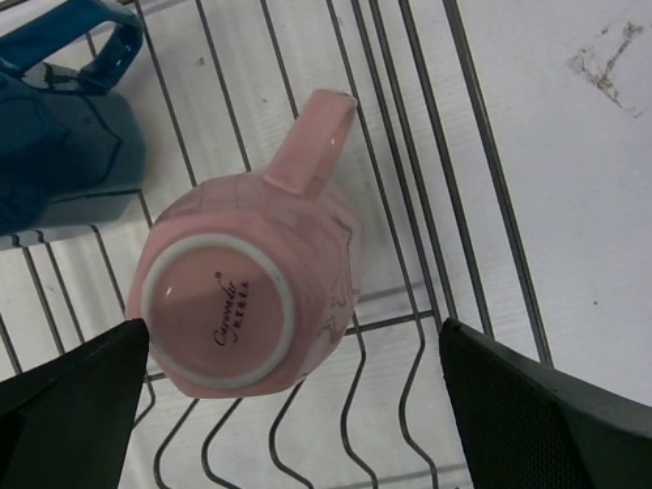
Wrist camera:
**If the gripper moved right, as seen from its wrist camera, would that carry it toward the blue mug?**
no

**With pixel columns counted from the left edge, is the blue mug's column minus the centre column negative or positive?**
negative

